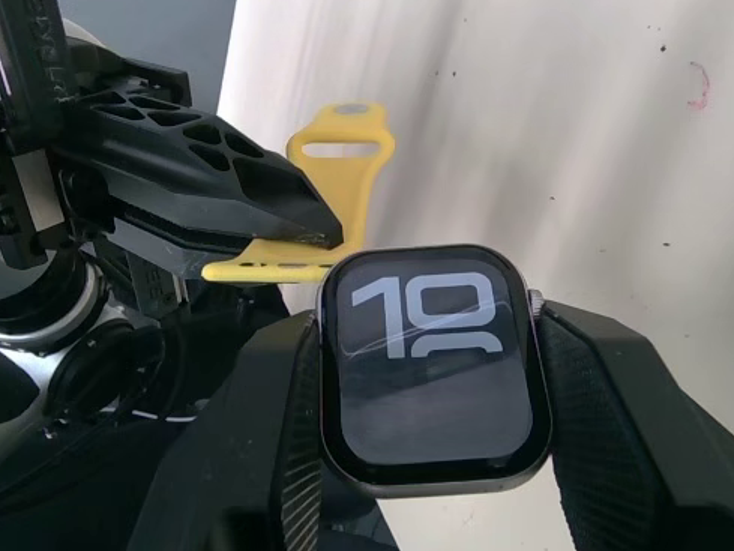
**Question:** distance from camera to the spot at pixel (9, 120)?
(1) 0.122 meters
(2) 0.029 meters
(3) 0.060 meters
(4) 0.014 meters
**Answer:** (1) 0.122 meters

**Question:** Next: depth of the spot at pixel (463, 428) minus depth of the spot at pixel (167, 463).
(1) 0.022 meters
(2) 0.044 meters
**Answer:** (1) 0.022 meters

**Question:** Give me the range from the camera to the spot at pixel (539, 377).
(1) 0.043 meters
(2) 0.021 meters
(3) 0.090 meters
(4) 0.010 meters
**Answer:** (3) 0.090 meters

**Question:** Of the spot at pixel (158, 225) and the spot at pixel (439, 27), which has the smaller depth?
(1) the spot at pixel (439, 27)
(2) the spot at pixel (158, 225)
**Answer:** (2) the spot at pixel (158, 225)

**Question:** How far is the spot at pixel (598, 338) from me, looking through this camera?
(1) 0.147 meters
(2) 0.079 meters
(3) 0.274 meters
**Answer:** (2) 0.079 meters

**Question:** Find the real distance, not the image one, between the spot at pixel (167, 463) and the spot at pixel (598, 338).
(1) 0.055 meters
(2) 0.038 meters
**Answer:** (1) 0.055 meters

